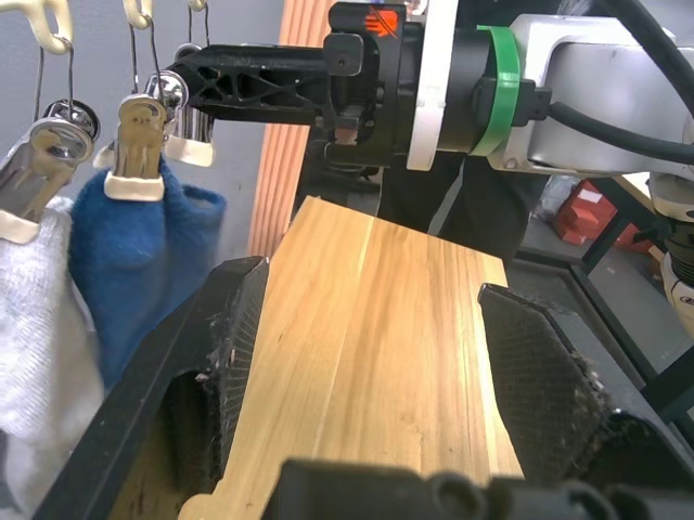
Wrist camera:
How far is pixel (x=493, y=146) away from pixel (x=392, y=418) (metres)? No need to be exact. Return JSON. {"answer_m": 0.25}
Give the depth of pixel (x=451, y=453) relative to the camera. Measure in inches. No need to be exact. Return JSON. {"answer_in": 13}
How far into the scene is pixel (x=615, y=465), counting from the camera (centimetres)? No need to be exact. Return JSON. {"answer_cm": 6}
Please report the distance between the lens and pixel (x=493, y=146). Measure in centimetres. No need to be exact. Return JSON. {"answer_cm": 16}
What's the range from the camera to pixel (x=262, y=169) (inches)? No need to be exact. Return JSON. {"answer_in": 21}
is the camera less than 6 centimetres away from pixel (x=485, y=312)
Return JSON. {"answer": false}
